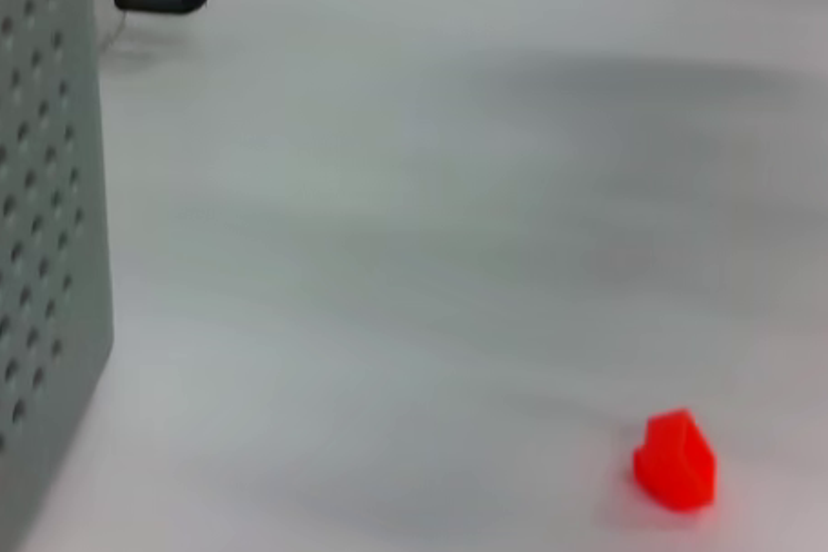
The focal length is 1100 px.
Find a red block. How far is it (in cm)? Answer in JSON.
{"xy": [676, 462], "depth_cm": 24.1}
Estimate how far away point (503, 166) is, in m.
0.379
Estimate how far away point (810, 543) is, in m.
0.236
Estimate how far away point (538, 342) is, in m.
0.295
